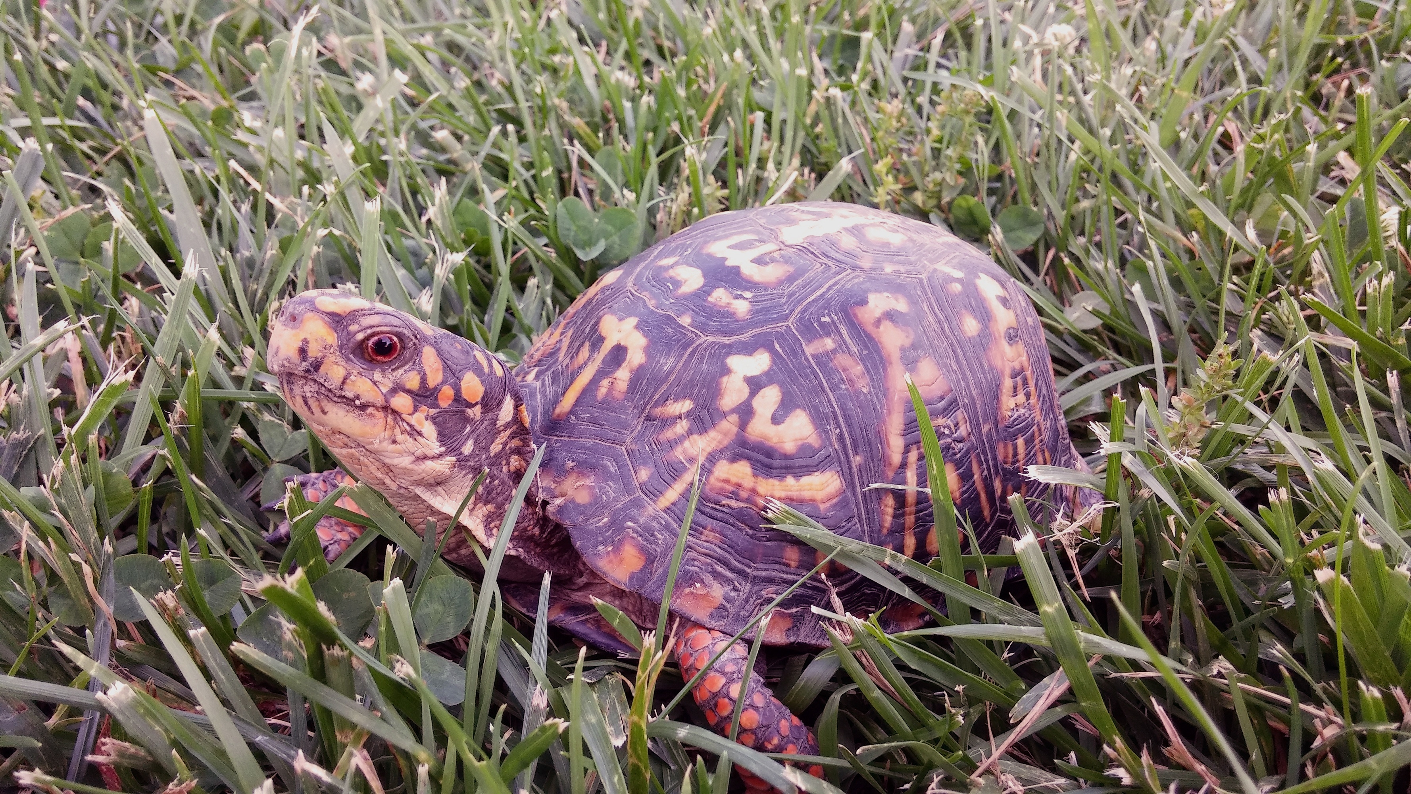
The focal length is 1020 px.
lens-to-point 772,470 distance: 24.4 cm.
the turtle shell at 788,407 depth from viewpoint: 24.4 cm.
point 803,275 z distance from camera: 25.6 cm.
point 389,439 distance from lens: 23.1 cm.
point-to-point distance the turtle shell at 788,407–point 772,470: 1.5 cm.
